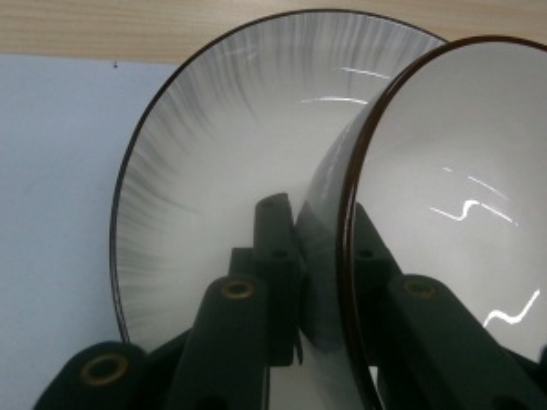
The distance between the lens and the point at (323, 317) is 7 centimetres.
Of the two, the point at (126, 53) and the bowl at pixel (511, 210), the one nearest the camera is the bowl at pixel (511, 210).
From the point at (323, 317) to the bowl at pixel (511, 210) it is 8 centimetres.
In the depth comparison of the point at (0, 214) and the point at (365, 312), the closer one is the point at (365, 312).
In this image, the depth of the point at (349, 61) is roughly 16 centimetres.
